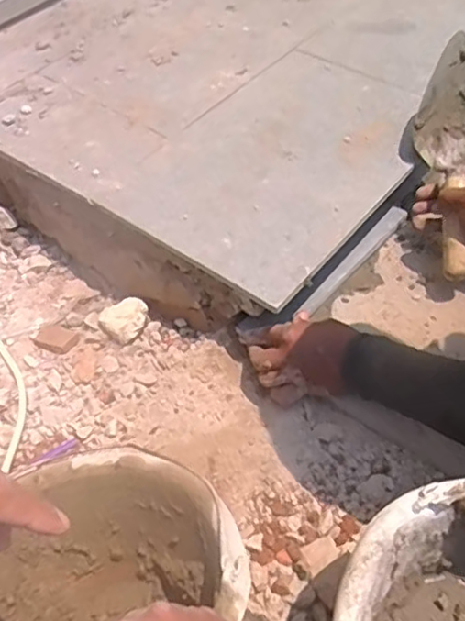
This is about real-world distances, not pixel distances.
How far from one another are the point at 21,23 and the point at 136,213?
0.559 meters

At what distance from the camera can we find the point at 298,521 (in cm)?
62.9

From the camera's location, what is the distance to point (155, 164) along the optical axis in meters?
0.836

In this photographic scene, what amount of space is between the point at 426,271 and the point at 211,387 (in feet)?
1.063

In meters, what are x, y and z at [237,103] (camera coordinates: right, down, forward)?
(0.007, -0.315, 0.924)

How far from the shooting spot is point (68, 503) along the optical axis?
0.552 meters

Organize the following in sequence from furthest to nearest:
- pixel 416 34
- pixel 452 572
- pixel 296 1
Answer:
1. pixel 296 1
2. pixel 416 34
3. pixel 452 572

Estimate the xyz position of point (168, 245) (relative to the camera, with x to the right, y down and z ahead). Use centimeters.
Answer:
(-7.8, -7.9, 73.8)

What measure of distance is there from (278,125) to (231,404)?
417 millimetres

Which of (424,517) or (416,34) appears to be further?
(416,34)

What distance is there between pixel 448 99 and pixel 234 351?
43.7 centimetres

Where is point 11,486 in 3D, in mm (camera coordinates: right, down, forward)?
(-92, 73, 254)

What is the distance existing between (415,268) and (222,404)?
318 mm

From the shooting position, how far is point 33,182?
34.21 inches

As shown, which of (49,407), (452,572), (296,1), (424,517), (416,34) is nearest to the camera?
(424,517)

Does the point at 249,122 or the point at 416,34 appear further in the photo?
the point at 416,34

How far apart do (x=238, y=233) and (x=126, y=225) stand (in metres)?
0.145

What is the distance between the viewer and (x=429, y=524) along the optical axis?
48.2 centimetres

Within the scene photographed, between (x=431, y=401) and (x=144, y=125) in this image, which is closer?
(x=431, y=401)

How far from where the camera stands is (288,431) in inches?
27.40

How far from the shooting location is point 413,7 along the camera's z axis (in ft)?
3.436

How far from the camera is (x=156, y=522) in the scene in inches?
21.75

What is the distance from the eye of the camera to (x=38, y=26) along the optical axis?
3.553 feet
